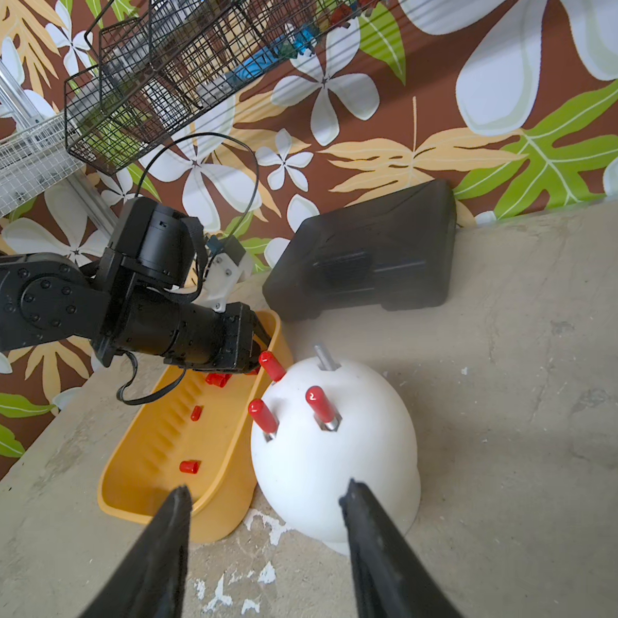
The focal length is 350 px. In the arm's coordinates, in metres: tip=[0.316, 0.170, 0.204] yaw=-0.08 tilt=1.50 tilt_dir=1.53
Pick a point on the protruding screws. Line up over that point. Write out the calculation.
Protruding screws: pixel (323, 357)
Going straight down, the gripper lands: below the image
Offset right in the image ≈ 0.007 m
Offset up in the image ≈ 0.129 m
Image right, in the arm's axes = (cos(yaw), sin(yaw)) = (cos(-0.08), sin(-0.08)) = (0.997, -0.080)
Image up, in the arm's axes = (-sin(yaw), cos(yaw)) = (0.080, 0.997)
Move = offset right · image right + offset up · image up = 0.007 · (0.997, -0.080) + 0.129 · (0.080, 0.997) = (0.017, 0.128) m
Target = tip + move = (0.316, 0.170) + (0.017, 0.128) = (0.333, 0.298) m
Distance to move = √(0.017² + 0.128²) = 0.129 m
Already lined up (within 0.02 m)? 0.129 ≥ 0.02, so no
